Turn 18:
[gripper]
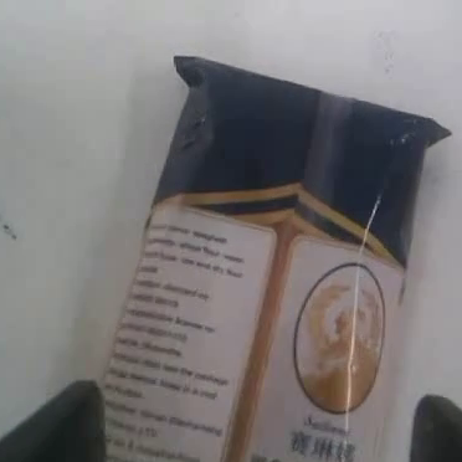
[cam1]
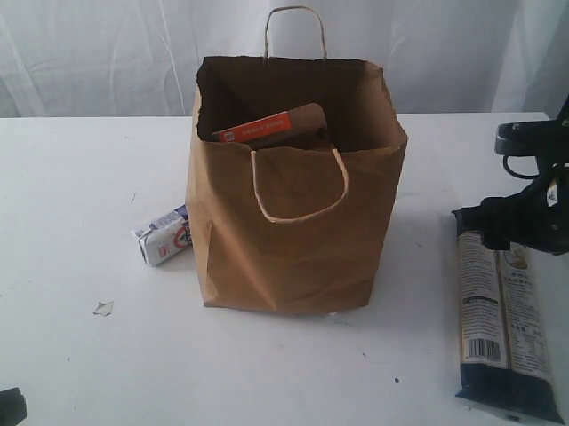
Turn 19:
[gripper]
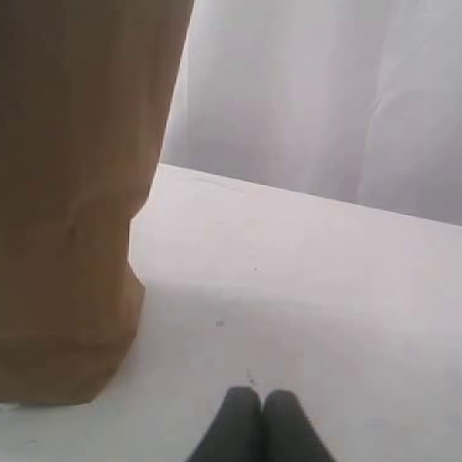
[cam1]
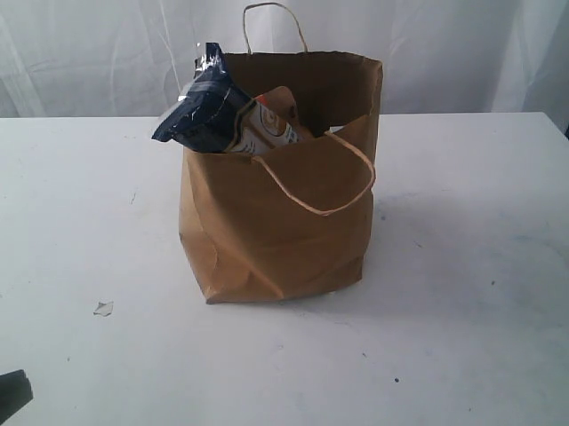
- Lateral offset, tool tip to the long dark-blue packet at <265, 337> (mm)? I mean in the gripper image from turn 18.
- right 2 mm
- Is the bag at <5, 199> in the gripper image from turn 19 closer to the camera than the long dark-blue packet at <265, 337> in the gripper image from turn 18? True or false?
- false
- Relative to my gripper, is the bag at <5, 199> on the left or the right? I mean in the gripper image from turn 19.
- left
